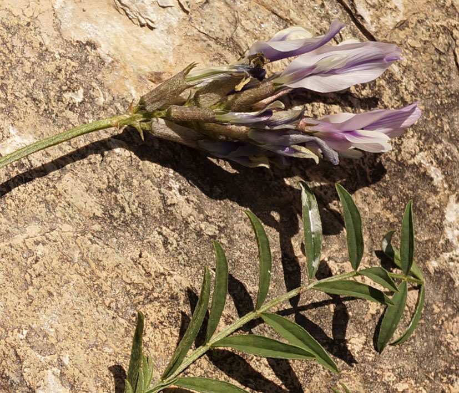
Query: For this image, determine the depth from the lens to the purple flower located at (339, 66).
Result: Depth: 9.8 cm.
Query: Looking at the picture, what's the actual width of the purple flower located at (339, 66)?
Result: My estimate is 0.5 cm.
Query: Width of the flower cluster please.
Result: About 1.5 cm.
